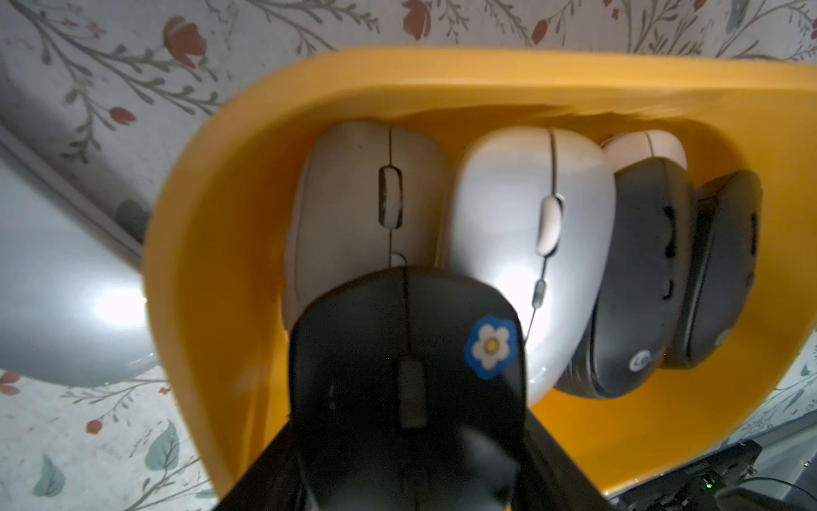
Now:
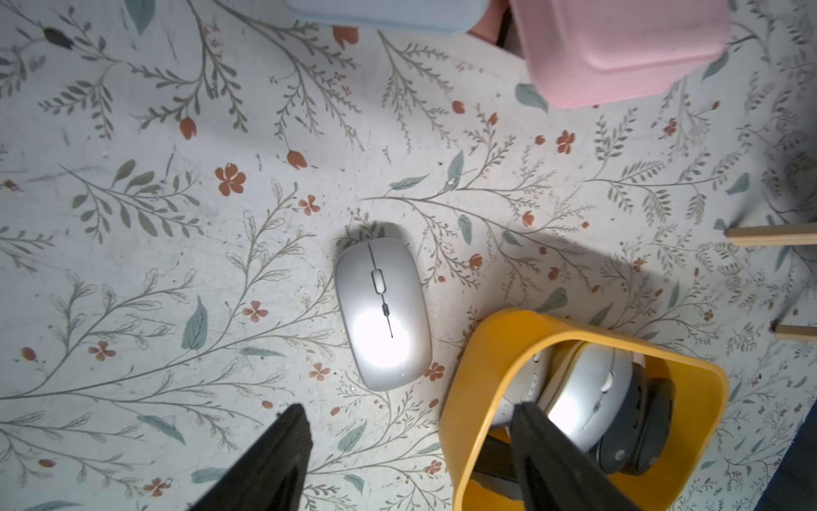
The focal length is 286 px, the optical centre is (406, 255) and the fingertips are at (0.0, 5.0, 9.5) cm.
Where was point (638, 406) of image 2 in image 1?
[669, 252]
